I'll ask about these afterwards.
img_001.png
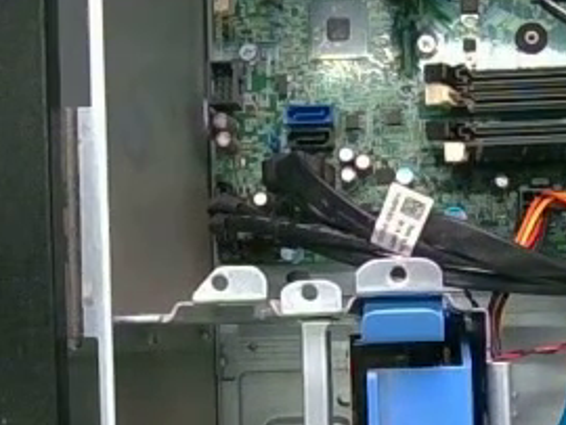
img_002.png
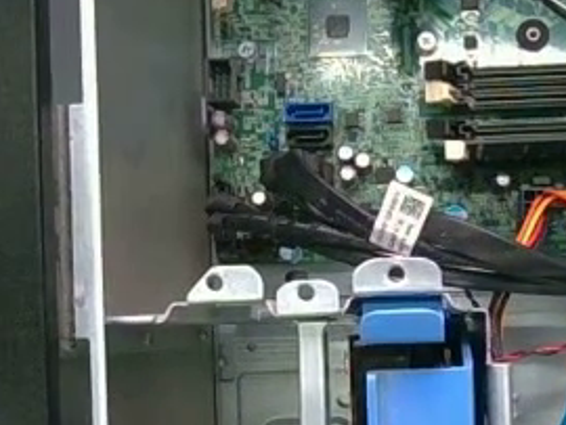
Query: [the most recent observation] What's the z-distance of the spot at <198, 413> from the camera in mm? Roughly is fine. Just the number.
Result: 297
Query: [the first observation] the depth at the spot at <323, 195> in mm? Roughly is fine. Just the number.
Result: 254
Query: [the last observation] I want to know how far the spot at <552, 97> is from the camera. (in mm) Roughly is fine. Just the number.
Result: 293
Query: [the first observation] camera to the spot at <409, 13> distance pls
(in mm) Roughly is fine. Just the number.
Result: 318
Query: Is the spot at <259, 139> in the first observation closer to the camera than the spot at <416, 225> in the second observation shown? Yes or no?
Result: No.
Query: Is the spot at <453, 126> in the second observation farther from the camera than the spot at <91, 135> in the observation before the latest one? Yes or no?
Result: Yes.
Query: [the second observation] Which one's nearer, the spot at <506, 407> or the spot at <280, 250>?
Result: spot at <506, 407>
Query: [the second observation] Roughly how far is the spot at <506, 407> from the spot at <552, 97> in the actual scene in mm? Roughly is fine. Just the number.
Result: 159
